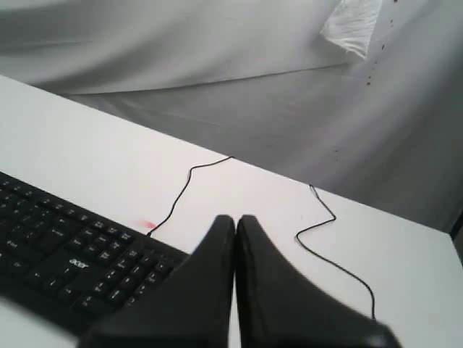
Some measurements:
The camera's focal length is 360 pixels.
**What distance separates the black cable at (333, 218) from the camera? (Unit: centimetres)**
From where the picture was taken, the black cable at (333, 218) is about 64.0 cm away.

